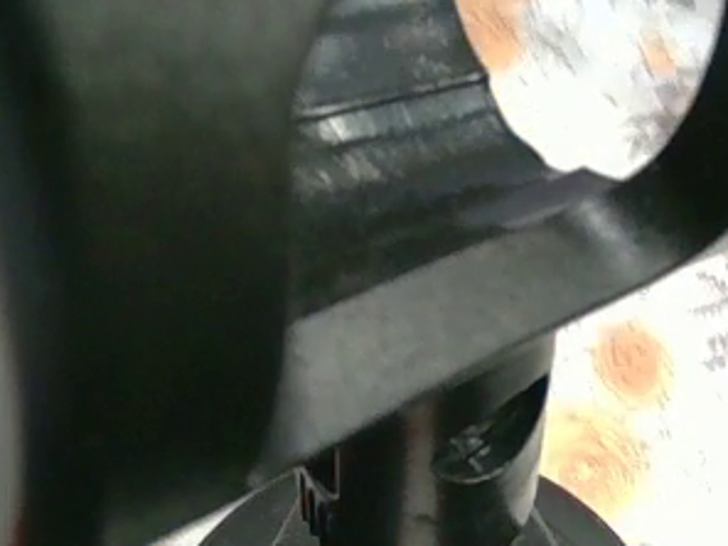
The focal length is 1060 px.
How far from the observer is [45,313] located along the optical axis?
0.129 feet

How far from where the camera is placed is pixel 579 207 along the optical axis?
0.226 ft

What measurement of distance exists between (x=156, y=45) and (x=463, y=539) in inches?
2.89

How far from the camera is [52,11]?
0.114 feet

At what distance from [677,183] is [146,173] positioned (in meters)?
0.041

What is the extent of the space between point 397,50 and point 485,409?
30mm

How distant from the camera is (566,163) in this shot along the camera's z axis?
363 mm

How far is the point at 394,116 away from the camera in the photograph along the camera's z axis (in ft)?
0.235

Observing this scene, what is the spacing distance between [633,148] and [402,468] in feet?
0.997

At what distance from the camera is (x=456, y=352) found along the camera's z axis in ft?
0.202

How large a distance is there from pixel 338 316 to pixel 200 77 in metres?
0.021

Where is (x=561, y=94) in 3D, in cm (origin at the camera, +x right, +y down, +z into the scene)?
(7.2, -6.4, 38.1)

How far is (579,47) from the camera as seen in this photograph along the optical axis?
396mm

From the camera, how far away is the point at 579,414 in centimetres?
30.8

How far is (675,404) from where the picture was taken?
31.7cm

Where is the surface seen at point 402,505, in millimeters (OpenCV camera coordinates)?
(4, 21, 96)

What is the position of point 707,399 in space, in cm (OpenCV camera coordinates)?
(10.7, 3.9, 32.0)
